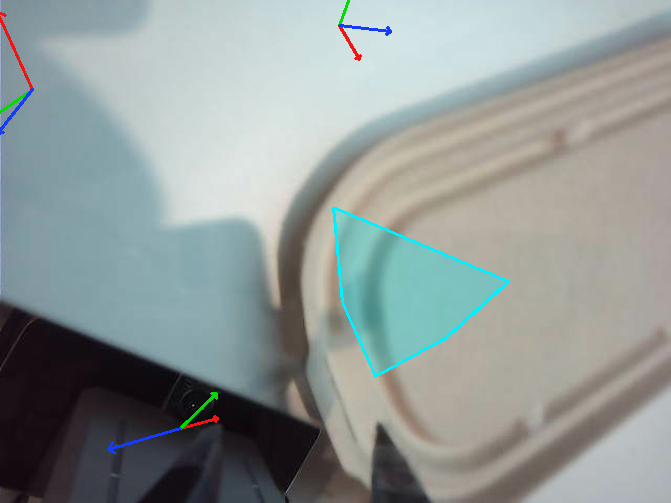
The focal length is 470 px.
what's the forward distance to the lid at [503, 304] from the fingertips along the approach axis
About 65 mm.
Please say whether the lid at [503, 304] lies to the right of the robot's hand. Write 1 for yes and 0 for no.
1
